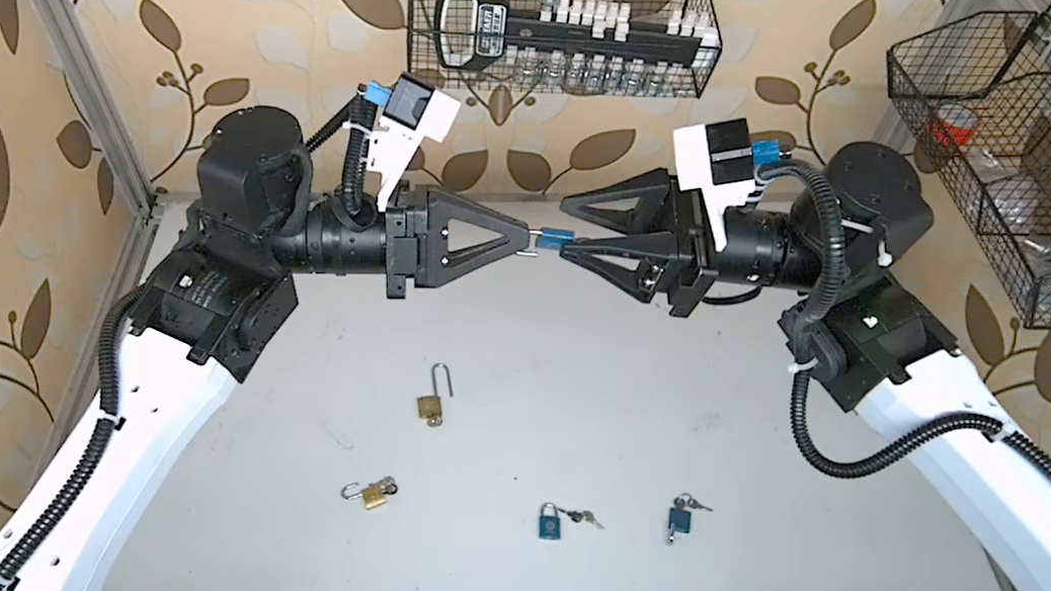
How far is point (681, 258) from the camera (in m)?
0.507
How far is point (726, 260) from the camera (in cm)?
53.2
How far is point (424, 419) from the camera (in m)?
0.973
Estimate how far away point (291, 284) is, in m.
0.500
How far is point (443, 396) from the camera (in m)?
0.999
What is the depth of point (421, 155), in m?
1.200
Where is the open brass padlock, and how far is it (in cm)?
(429, 408), 98.4 cm
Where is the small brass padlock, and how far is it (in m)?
(374, 494), 0.904 m
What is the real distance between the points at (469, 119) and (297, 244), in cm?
68.5
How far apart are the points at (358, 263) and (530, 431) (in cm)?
52.0
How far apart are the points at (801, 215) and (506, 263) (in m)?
0.203
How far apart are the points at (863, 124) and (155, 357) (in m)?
1.108
